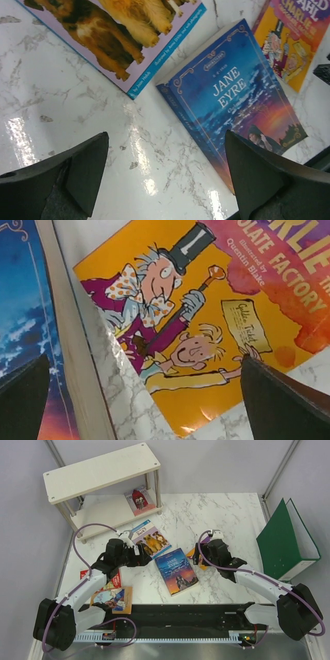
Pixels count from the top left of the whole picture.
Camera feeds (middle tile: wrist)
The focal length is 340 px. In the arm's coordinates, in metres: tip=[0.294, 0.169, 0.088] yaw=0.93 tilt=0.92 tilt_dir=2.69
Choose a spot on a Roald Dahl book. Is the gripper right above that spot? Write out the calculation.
Roald Dahl book: pixel (263, 256)
Going straight down, the gripper lands at: (167, 355)
Offset right in the picture ~ 0.055 m
Offset up in the picture ~ 0.056 m
Picture right, in the arm's axes = (cos(yaw), sin(yaw)) = (cos(0.93), sin(0.93)) = (0.598, 0.802)
Picture up, in the arm's axes = (-sin(yaw), cos(yaw)) = (-0.802, 0.598)
Move = offset right * picture right + offset up * picture up = 0.055 * (0.598, 0.802) + 0.056 * (-0.802, 0.598) = (-0.012, 0.078) m
Target = tip + move = (0.294, 0.169) + (-0.012, 0.078) = (0.282, 0.247) m
Distance to move = sqrt((-0.012)**2 + 0.078**2) = 0.079 m
Lined up (within 0.02 m)? 0.079 >= 0.02, so no
